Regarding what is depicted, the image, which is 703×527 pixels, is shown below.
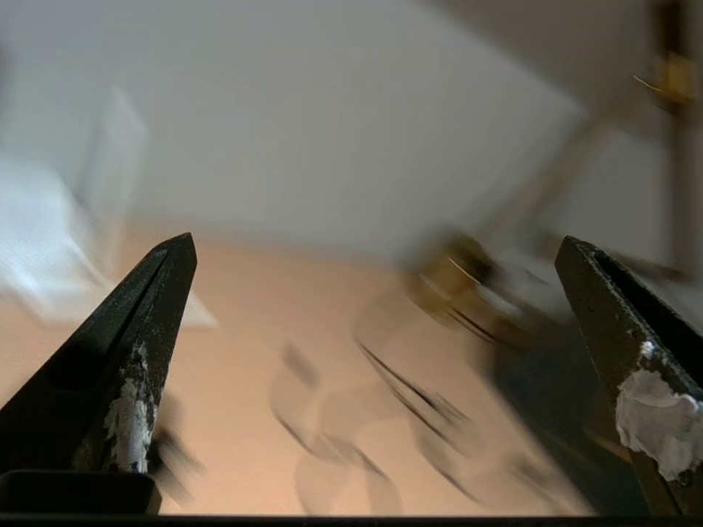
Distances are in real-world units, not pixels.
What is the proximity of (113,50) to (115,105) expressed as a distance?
0.05 meters

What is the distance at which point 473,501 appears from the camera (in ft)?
1.88

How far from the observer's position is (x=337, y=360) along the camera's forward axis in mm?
622

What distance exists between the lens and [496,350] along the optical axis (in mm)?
843

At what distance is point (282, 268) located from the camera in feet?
2.28

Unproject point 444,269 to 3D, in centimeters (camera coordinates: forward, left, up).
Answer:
(79.6, -15.4, -1.1)

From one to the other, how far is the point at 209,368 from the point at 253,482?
12.9cm

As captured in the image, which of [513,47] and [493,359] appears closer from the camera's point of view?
[513,47]

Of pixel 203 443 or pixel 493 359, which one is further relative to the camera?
pixel 493 359

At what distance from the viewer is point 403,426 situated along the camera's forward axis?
0.60 m

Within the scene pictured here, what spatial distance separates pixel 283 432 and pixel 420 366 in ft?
0.88

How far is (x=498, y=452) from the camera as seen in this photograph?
0.66 meters

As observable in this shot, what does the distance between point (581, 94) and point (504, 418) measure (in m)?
0.47

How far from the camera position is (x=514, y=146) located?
67.0 cm

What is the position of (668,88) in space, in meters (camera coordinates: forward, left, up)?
(0.615, -0.402, 0.222)

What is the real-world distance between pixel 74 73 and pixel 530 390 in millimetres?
705

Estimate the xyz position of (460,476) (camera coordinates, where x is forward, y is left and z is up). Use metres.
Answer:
(0.592, -0.136, -0.266)

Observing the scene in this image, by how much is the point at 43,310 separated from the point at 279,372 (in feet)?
0.83

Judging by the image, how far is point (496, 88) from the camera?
0.58m

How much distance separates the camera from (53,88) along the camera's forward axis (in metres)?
0.42
